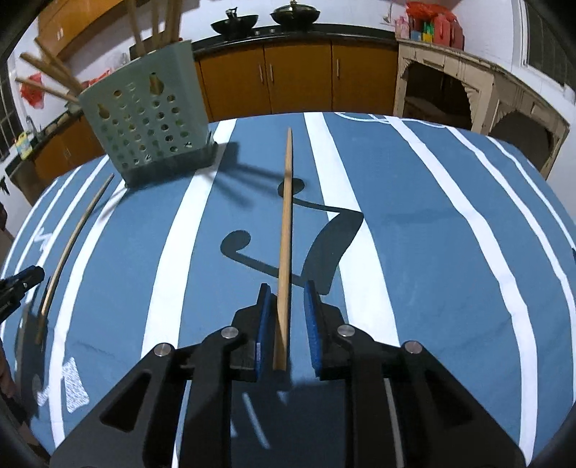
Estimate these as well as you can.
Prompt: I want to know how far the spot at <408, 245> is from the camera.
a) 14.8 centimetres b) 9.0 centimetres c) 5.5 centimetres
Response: a

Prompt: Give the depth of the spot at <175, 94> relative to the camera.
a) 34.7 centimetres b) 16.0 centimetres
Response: b

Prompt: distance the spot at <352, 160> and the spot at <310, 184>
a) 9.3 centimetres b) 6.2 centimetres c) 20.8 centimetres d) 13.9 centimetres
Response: b

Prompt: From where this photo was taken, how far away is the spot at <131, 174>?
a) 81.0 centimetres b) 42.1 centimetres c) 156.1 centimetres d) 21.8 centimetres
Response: d

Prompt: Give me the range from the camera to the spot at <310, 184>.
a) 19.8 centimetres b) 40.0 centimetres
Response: a

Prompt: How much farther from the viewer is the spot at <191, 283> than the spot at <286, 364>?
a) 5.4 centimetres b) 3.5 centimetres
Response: b

